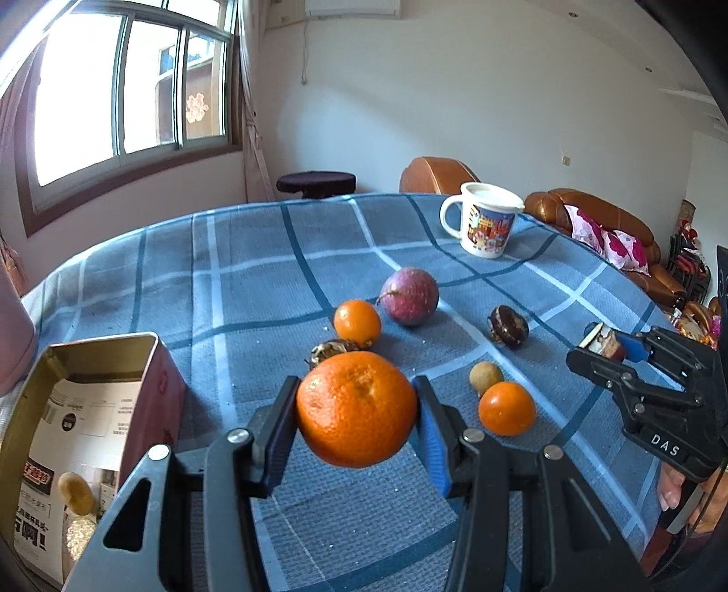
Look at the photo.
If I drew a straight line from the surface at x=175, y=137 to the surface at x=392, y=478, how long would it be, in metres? 1.936 m
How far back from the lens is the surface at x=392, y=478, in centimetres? 13.4 cm
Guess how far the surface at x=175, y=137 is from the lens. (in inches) 46.8 in
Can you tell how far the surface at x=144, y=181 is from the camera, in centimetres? 97.8 cm
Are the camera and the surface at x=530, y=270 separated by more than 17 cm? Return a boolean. true
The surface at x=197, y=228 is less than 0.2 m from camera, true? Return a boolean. false
